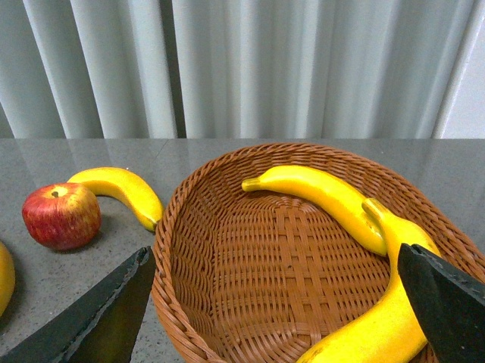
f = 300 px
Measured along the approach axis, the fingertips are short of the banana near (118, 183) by 0.267 m.
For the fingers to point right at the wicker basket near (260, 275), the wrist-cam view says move down.
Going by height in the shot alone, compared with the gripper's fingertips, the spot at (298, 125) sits higher.
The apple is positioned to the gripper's left.
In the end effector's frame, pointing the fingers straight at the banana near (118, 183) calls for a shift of 0.172 m left and 0.126 m down.
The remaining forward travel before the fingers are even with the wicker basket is 0.127 m.
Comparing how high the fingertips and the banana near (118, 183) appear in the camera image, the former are lower.
